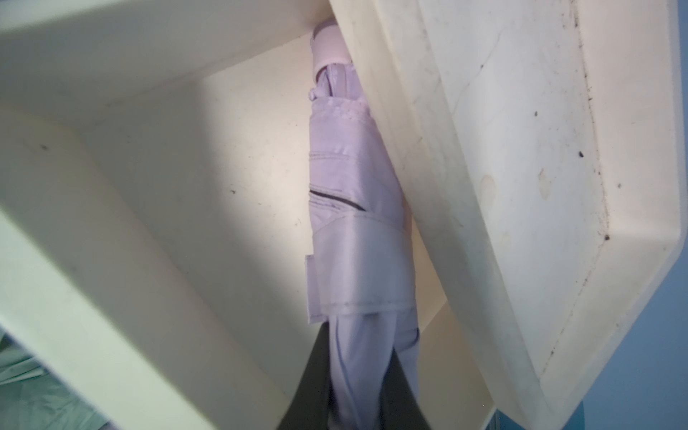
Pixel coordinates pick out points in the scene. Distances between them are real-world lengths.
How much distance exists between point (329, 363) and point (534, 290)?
0.147m

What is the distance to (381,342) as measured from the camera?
0.070 meters

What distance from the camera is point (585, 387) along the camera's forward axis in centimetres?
15.0

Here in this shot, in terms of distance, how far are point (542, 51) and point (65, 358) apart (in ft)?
0.781

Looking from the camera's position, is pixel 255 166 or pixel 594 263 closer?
pixel 255 166

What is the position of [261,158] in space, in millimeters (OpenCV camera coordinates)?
(-47, -24, 135)

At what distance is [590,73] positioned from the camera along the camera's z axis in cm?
18.2

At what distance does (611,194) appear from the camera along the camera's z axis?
20.8cm

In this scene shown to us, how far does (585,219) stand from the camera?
0.640 ft

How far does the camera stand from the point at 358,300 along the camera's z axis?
7.2cm

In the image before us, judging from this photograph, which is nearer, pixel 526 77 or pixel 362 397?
pixel 362 397

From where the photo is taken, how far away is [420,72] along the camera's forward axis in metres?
0.074

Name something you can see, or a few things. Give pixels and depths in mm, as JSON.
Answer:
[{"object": "folded lilac umbrella", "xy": [353, 208], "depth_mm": 79}]

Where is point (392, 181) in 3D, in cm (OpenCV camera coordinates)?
(1.8, -0.8, 9.0)

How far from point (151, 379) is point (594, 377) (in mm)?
237

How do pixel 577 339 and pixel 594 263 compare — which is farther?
pixel 594 263

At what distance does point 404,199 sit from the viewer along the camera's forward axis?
0.093m

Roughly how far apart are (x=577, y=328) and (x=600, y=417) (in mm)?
302
